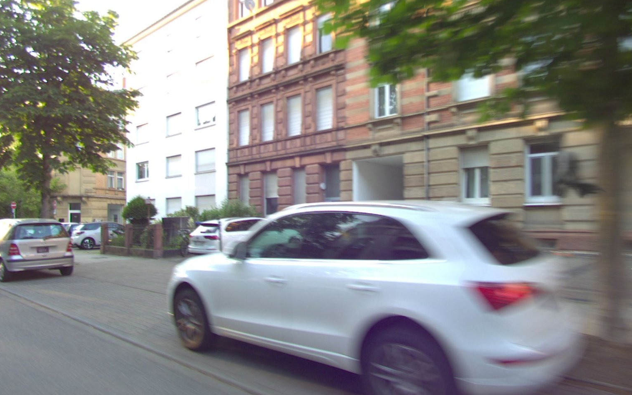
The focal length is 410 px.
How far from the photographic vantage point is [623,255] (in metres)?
3.99

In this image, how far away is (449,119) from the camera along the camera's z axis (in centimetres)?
1526

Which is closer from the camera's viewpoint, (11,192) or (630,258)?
(630,258)

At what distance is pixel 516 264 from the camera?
277 centimetres

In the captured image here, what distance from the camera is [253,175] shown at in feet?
72.8

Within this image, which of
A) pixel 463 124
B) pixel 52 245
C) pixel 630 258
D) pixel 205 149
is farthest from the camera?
pixel 205 149

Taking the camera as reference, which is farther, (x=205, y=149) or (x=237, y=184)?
(x=205, y=149)

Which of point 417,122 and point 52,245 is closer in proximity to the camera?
point 52,245

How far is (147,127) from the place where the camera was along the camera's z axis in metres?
30.3

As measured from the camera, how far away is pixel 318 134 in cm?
1937

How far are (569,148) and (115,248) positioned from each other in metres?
18.4

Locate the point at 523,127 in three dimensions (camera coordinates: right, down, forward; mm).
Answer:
(6694, -2192, 13580)

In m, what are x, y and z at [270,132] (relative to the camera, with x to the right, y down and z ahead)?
(-2.41, -3.34, 21.81)

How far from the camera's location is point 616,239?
4058mm

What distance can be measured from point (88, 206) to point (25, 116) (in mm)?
31418

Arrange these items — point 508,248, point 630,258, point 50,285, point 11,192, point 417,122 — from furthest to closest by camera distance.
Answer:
1. point 11,192
2. point 417,122
3. point 50,285
4. point 630,258
5. point 508,248

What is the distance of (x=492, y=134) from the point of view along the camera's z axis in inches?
559

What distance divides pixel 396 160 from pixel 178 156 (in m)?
15.5

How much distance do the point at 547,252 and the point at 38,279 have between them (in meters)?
12.0

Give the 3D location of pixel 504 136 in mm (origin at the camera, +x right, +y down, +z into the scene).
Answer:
(6255, -1970, 13972)

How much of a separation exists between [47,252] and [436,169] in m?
12.7

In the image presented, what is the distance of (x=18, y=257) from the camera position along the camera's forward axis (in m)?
10.2

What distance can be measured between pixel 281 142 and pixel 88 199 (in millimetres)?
31039
